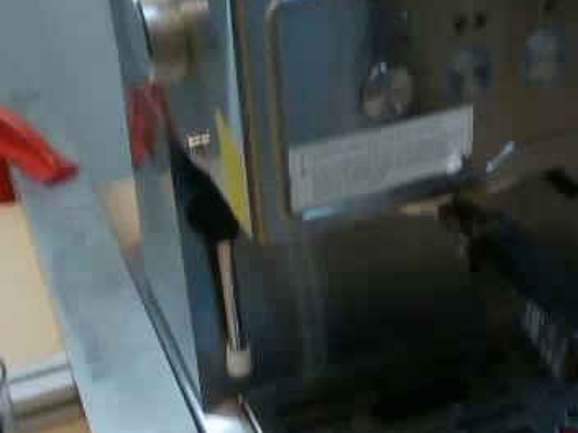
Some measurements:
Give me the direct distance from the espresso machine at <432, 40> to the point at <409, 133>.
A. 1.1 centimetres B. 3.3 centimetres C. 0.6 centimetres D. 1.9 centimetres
B.
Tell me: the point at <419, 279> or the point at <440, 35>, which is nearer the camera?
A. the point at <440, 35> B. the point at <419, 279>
A.
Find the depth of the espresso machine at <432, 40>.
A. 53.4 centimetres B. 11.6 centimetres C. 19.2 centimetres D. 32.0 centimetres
D.
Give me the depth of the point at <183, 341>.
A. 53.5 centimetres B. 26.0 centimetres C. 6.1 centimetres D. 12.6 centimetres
A.
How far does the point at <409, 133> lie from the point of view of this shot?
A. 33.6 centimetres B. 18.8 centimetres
A.
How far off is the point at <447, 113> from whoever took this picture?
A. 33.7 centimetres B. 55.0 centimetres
A.
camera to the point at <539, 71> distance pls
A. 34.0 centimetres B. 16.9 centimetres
A.
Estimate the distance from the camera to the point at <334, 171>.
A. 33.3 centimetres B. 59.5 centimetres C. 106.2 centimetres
A.
